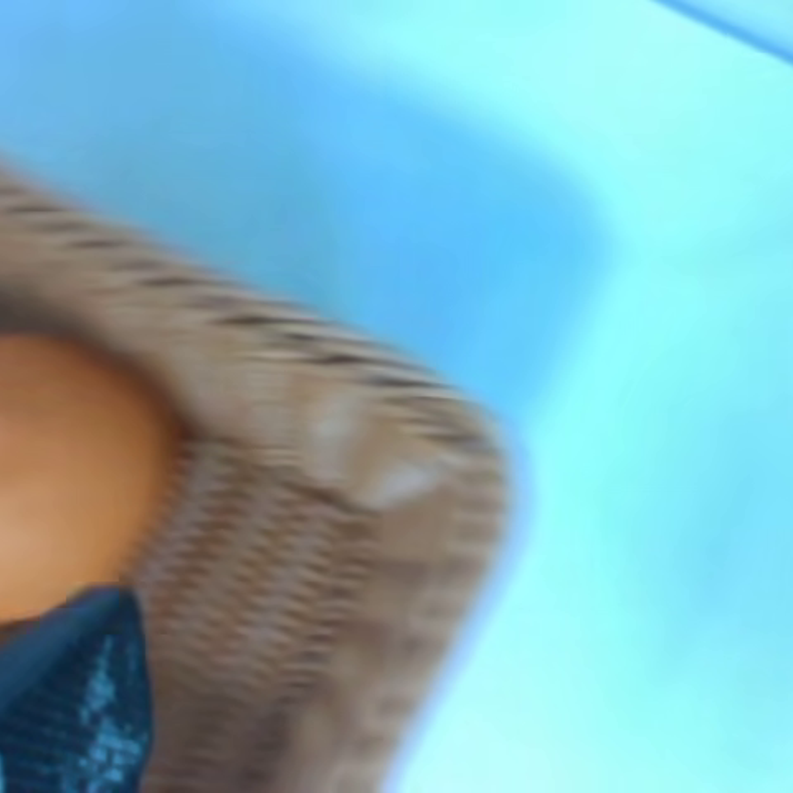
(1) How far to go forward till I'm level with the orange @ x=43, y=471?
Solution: Approximately 140 mm.
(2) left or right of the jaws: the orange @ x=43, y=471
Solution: Confirmed: left.
